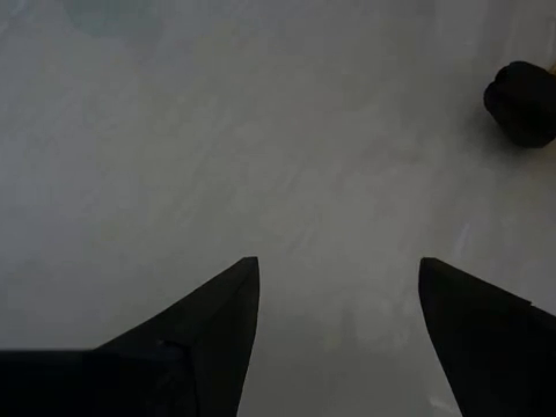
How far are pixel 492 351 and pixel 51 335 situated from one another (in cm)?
17.9

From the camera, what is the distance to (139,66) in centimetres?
22.3

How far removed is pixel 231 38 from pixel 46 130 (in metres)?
0.12

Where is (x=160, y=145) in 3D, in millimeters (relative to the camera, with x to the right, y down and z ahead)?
(-62, -34, 206)

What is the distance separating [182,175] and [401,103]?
0.424 ft

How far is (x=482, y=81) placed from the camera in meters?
0.22

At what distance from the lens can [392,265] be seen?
0.18m

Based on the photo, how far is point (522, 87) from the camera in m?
0.17

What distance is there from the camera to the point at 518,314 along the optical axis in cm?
6.7

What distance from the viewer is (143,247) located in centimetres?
18.7

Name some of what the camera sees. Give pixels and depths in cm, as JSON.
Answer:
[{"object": "black tulip", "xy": [533, 103], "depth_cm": 17.1}]

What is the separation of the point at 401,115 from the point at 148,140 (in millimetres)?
141

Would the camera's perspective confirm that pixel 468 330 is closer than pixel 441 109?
Yes

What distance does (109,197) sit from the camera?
0.20 meters

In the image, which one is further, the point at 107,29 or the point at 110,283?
the point at 107,29

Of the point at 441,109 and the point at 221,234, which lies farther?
the point at 441,109

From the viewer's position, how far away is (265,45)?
0.747 feet

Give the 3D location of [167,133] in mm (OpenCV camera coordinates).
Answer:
(-59, -40, 208)
